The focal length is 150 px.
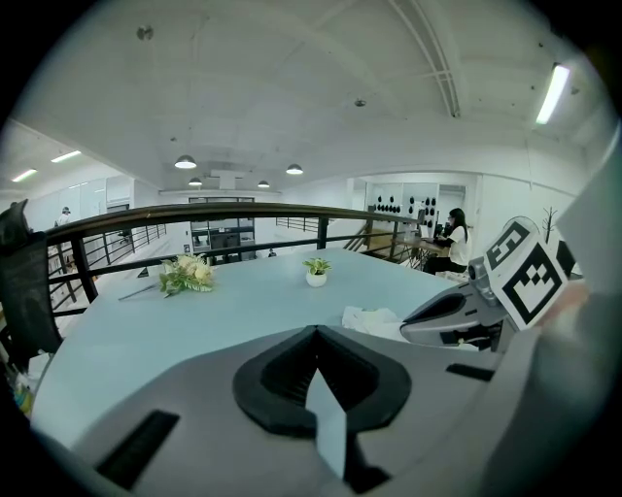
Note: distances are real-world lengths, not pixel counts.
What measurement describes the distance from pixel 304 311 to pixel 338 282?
7.11 inches

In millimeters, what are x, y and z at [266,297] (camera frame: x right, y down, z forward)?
(-121, 119, 360)

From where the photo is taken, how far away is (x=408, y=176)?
148.77 inches

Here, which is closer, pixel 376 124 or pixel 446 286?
pixel 446 286

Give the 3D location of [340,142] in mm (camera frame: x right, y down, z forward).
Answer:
(728, -2971, 3402)

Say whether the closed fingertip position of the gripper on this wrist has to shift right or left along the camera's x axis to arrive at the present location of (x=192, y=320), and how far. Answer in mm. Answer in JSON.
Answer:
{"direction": "left", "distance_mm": 260}

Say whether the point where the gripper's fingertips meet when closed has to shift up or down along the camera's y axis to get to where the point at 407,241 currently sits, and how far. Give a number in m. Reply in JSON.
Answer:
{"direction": "up", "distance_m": 0.182}

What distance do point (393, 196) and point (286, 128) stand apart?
4.05 m

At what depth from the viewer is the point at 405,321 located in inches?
6.74

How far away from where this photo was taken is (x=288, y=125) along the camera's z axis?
3.05 meters

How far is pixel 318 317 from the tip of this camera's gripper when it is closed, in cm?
20.7

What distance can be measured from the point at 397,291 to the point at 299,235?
5.45 metres

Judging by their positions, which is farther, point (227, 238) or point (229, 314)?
point (227, 238)

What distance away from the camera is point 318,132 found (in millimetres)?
3301

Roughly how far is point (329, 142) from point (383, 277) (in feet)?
14.74

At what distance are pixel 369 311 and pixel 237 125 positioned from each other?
467.2 centimetres

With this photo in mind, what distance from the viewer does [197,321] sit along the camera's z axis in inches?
9.44

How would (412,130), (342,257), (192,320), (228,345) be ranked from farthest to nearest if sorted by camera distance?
1. (412,130)
2. (342,257)
3. (192,320)
4. (228,345)

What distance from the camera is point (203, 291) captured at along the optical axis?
350mm

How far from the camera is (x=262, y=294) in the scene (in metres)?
0.37

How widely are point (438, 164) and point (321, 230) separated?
310.8 centimetres

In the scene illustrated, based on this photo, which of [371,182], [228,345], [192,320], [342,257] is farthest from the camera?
[371,182]

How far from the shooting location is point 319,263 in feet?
1.39

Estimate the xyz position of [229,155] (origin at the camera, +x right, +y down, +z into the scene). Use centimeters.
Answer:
(-293.6, -337.4, 420.4)

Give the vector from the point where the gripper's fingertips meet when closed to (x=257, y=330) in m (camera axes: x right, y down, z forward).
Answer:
(-0.115, 0.096, 0.138)

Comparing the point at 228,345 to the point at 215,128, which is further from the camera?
the point at 215,128

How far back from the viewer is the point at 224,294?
35.1 centimetres
